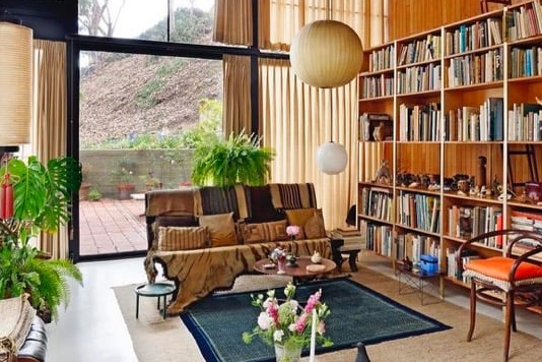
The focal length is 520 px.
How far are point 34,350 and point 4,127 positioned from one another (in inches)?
63.6

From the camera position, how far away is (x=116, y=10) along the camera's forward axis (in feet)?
19.0

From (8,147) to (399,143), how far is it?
12.5ft

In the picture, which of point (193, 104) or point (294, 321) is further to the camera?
point (193, 104)

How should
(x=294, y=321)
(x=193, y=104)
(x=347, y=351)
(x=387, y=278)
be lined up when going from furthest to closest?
(x=193, y=104) → (x=387, y=278) → (x=347, y=351) → (x=294, y=321)

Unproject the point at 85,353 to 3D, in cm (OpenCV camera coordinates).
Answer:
(-118, 109, 349)

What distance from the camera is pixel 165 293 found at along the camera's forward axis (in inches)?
157

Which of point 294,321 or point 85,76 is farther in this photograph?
point 85,76

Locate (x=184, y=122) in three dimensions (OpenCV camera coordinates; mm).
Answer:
(-1015, -705, 6138)

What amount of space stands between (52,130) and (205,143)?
160 centimetres

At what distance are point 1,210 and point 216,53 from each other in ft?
10.6

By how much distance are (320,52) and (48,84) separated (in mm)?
3234

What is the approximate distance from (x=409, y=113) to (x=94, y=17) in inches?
141

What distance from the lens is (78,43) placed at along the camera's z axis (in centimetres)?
563

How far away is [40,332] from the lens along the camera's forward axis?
2813 millimetres

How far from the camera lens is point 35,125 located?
18.0 feet

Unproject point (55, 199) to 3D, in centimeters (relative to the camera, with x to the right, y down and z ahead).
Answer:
(-164, 13, 409)

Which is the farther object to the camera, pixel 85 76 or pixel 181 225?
pixel 85 76

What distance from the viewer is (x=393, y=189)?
17.1ft

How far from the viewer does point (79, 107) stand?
574cm

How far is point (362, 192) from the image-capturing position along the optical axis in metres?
5.78

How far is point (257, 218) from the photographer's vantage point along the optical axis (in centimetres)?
510

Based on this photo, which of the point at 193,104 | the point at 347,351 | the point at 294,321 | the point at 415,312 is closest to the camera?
the point at 294,321
